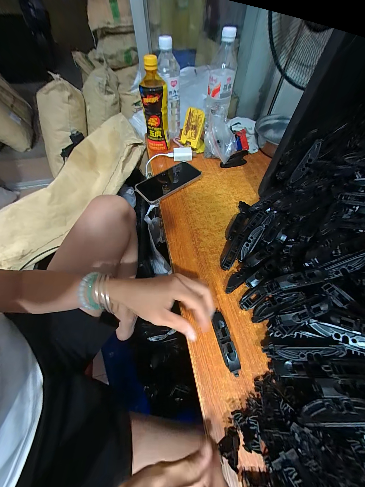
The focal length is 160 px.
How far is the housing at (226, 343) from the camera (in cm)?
23.6
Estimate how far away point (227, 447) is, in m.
0.177
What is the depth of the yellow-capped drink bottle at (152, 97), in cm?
43.8
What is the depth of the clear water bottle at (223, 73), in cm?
46.1
